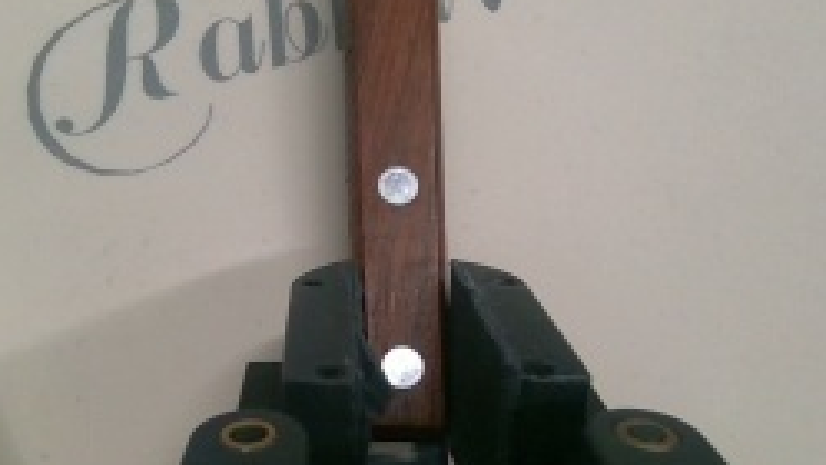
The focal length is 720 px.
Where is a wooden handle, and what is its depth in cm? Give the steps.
Position in the image: (389, 141)
Edge pixels: (349, 178), (439, 175)
Size in pixels = √((439 − 349)² + (178 − 175)²) = 90 px
Physical size ≈ 1.2 cm
Depth = focal length × physical size / size in pixels = 720 × 1.2 / 90 = 9.6 cm
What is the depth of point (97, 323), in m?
0.107
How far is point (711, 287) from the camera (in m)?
0.140
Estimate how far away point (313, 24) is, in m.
0.132
